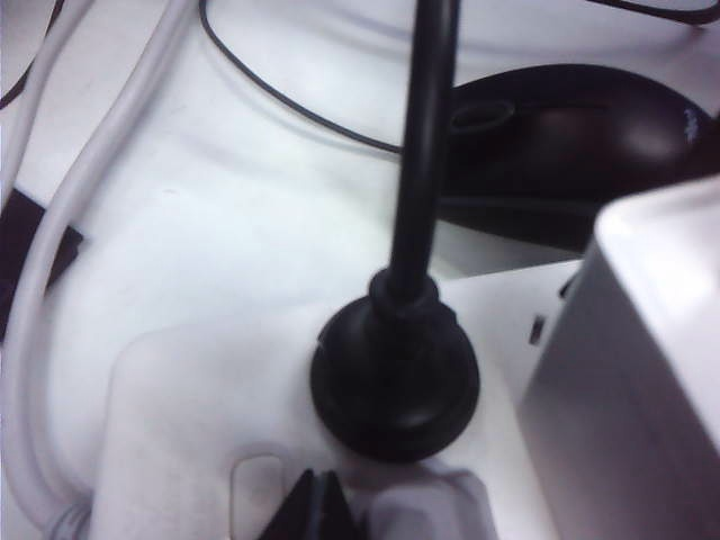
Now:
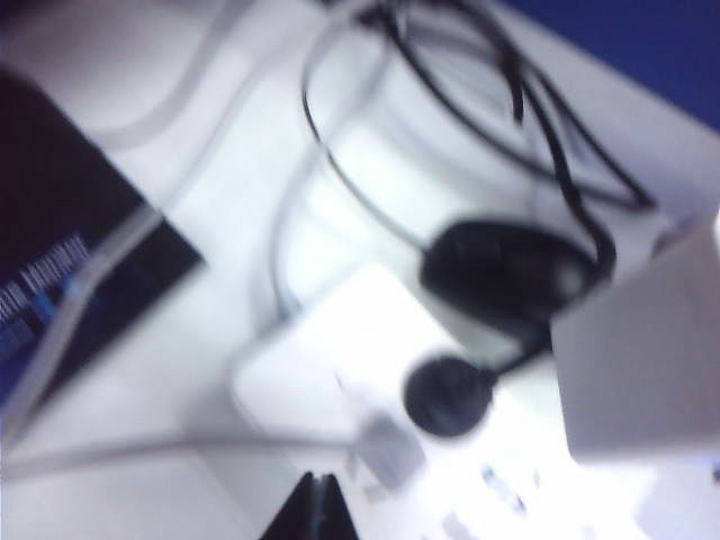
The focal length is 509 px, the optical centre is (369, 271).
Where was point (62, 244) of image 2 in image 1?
out of view
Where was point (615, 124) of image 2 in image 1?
out of view
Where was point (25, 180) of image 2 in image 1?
out of view
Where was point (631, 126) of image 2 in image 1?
out of view
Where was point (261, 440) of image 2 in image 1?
hidden
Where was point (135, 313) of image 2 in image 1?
out of view
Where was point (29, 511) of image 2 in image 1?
out of view
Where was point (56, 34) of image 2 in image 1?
out of view
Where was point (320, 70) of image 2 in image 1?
out of view
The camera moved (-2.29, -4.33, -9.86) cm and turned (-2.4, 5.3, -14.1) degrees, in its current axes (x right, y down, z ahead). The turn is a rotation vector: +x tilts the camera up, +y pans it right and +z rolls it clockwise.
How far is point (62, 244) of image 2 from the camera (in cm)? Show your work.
Same point in image 1: out of view, so can't triangulate
Depth ≈ 24.2 cm
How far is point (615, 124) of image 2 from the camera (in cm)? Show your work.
Same point in image 1: out of view, so can't triangulate
Depth ≈ 44.1 cm
